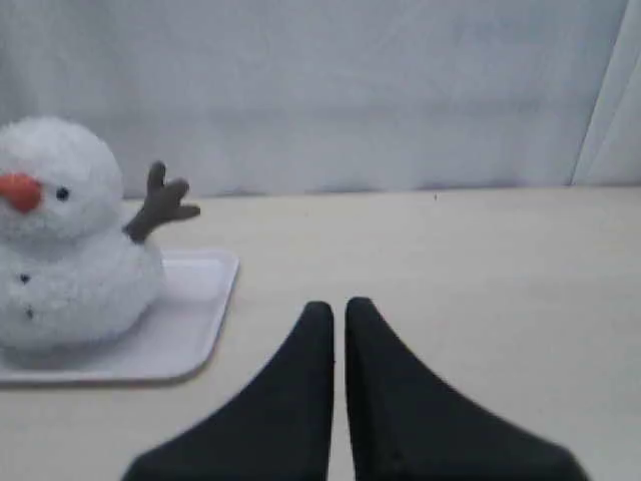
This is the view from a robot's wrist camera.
Comparing how far the snowman at (63, 242) and the spot at pixel (376, 125) are from the camera, the farther is the spot at pixel (376, 125).
Comparing how far the spot at pixel (220, 309) and the spot at pixel (303, 195) are from the camera, the farther is the spot at pixel (303, 195).
Comparing how far the spot at pixel (456, 65) and the spot at pixel (443, 351) are from the camera, the farther is the spot at pixel (456, 65).
Comparing how far the spot at pixel (605, 165) and the spot at pixel (155, 165) are from the camera, the farther is the spot at pixel (605, 165).
The segment joining the spot at pixel (155, 165) and the snowman at (63, 242) has a length of 97mm.
